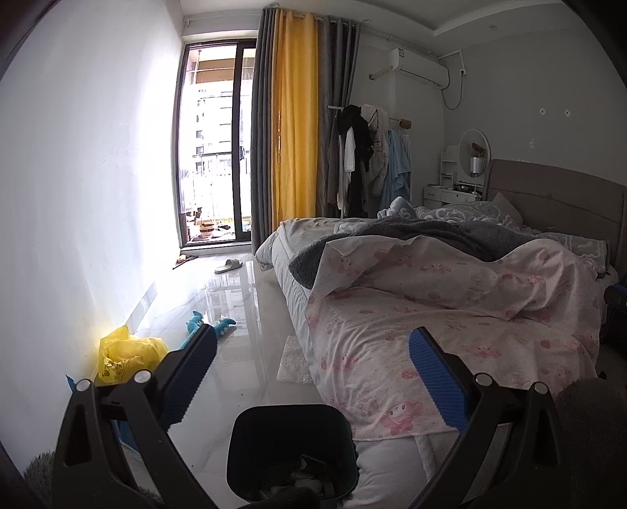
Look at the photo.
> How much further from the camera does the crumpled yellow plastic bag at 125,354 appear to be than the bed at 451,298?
approximately 17cm
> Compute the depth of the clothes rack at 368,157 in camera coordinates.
approximately 199cm
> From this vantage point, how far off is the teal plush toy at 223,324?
approximately 110cm
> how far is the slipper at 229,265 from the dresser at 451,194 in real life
approximately 230cm
